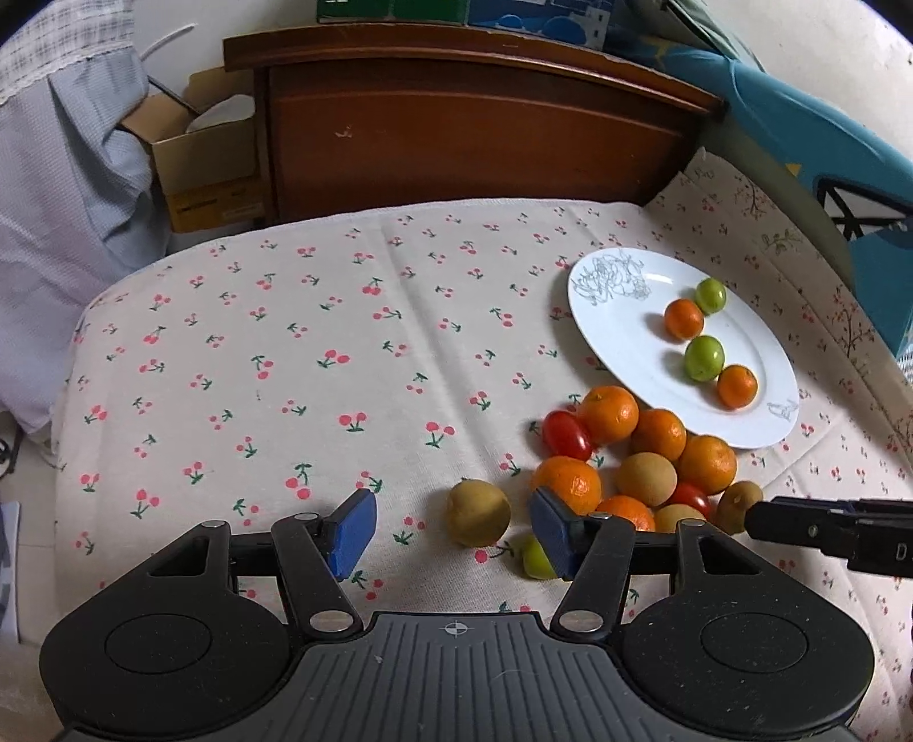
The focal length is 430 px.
Weighing the white plate against the dark wooden cabinet for camera distance, the nearer is the white plate.
The estimated depth of the lone brown fruit from the camera is 16.7 cm.
Measured from the camera, the cardboard box is 36.7 cm away.
In reality, the lone brown fruit is 2.7 cm wide.
